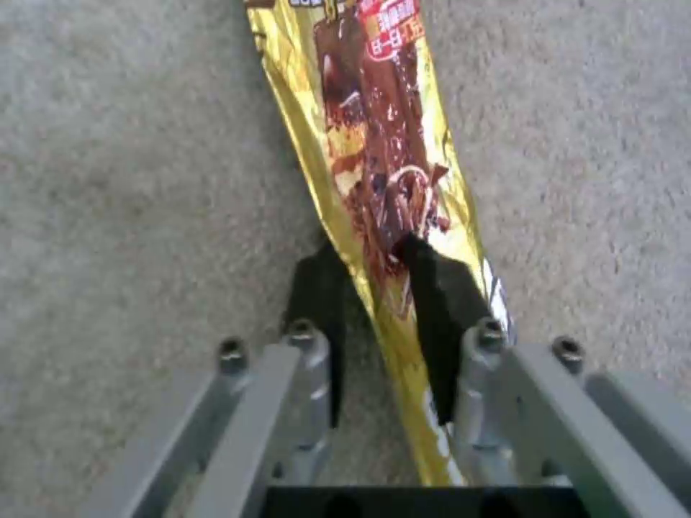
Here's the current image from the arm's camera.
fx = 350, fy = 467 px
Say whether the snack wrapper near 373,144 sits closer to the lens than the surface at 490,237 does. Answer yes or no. Yes.
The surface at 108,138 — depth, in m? Approximately 0.111 m.
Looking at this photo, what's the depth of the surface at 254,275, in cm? It's roughly 11.7 cm from the lens.
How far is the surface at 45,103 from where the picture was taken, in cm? About 10.8 cm from the camera.
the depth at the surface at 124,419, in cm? Close to 10.4 cm.
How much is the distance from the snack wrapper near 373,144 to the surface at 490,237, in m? About 0.056 m.
